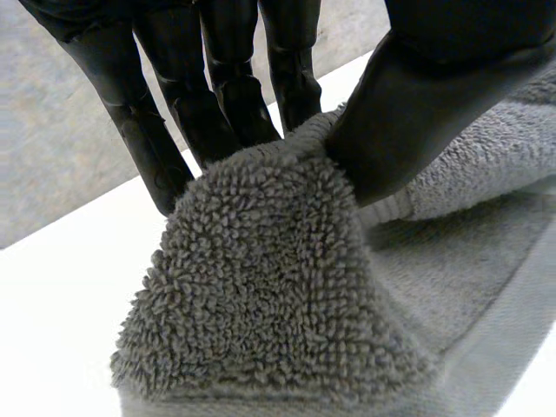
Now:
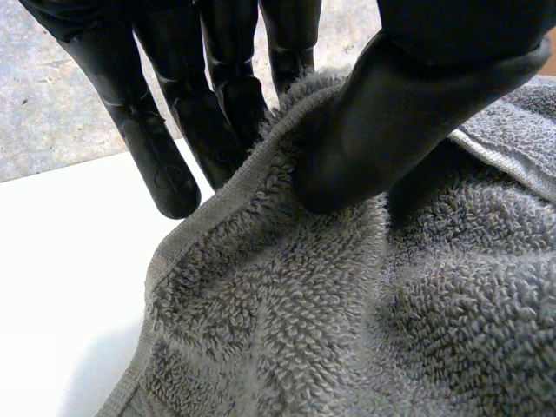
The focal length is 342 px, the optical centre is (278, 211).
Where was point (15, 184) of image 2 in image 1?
[123, 189]
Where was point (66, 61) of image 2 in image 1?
hidden
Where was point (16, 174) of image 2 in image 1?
[121, 179]
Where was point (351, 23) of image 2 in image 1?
out of view
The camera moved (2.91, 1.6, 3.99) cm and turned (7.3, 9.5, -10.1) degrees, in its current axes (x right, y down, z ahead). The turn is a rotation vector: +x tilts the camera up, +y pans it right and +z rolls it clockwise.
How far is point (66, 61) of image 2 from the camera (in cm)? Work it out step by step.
Same point in image 1: hidden, so can't triangulate
Depth by eye ≈ 48.1 cm
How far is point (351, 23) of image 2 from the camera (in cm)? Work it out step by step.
Same point in image 1: out of view, so can't triangulate
Depth by eye ≈ 74.7 cm
